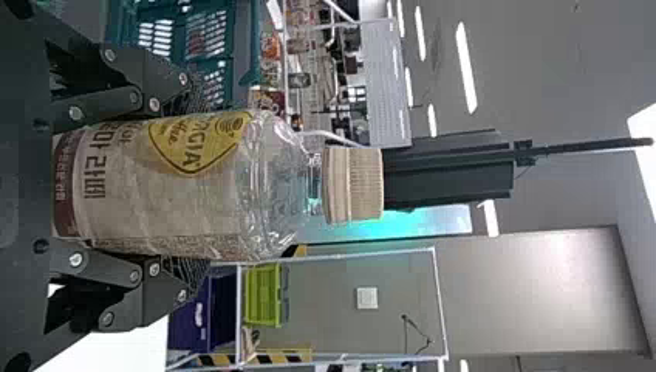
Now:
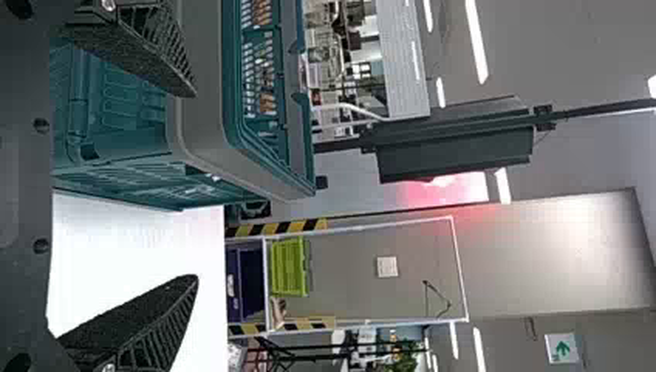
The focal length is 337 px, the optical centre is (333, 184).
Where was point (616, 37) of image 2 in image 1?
[598, 76]
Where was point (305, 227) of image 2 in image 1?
[284, 253]
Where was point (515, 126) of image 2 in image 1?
[497, 160]
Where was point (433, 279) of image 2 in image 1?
[413, 314]
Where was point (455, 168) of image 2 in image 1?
[436, 199]
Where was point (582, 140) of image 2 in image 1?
[567, 174]
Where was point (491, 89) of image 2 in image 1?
[479, 119]
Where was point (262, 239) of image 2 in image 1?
[237, 265]
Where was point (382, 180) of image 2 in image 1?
hidden
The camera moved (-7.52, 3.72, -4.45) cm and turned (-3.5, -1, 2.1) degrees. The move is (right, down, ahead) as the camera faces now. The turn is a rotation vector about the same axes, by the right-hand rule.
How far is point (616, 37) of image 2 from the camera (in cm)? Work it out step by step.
Same point in image 1: (598, 76)
Lens distortion: small
Without the rotation = (598, 76) rotated by (3.5, 1, -2.1) degrees = (609, 41)
Parallax in x = 609 - 616 = -7 px, too small to triangulate
Depth by eye ~ 208.7 cm
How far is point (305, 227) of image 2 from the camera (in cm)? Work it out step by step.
Same point in image 1: (284, 253)
Lens distortion: small
Without the rotation = (284, 253) rotated by (3.5, 1, -2.1) degrees = (293, 233)
Parallax in x = 293 - 305 = -12 px
Pixels from centre = 293 - 333 = -40 px
Depth = (focal length * move right - pixels from centre * move ahead) / parallax = (337 * (-7.52) - (-40) * (-4.45)) / (-12) = (-2534.24 - 178) / (-12) = -2712.24 / (-12) = 226.0 cm
